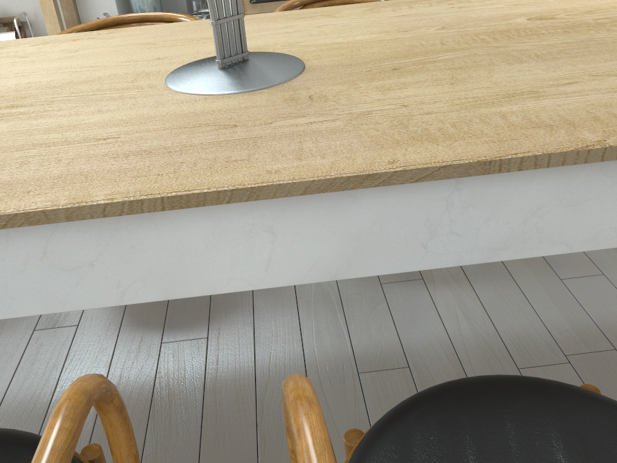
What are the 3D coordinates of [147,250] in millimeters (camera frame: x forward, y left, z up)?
(822, 216, -26)

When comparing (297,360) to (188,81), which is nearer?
(188,81)

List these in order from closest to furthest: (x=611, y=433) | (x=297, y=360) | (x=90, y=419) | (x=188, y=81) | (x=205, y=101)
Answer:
(x=611, y=433)
(x=205, y=101)
(x=188, y=81)
(x=90, y=419)
(x=297, y=360)

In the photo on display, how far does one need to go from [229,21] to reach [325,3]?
1.21 meters

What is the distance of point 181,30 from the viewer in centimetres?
151

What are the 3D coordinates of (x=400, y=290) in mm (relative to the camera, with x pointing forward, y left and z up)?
(1851, -277, -176)

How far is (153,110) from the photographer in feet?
3.28

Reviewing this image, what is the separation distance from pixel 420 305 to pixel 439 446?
1.03 metres

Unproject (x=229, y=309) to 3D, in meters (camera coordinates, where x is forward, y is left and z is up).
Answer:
(1.83, 0.23, -0.23)

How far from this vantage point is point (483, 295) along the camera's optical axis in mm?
1802

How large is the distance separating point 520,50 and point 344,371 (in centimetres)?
88

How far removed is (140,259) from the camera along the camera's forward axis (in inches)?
32.6

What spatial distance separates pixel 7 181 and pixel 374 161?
481mm

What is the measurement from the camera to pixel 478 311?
5.71 feet

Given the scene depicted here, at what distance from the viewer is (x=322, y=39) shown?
131cm

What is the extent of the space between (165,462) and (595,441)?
0.95 m

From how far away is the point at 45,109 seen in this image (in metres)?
1.05

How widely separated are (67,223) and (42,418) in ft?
3.05

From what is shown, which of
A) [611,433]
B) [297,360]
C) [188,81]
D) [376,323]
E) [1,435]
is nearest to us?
[611,433]

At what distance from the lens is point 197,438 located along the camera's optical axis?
1.43 m

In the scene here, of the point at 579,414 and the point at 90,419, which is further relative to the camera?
the point at 90,419

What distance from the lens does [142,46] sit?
1392 mm

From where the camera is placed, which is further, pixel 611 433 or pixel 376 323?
pixel 376 323
